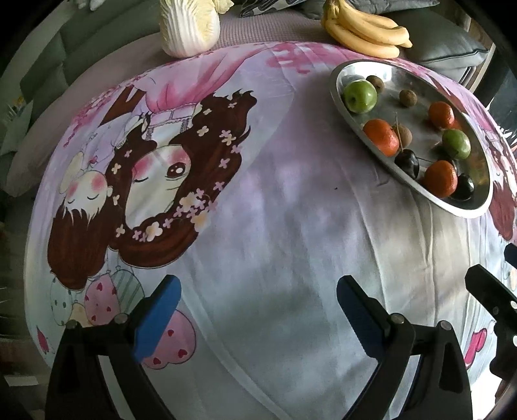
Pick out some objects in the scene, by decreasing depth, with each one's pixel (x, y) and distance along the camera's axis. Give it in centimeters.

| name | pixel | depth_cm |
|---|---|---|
| green fruit | [359, 96] | 15.3 |
| dark purple plum | [406, 159] | 13.6 |
| orange tangerine | [381, 133] | 13.4 |

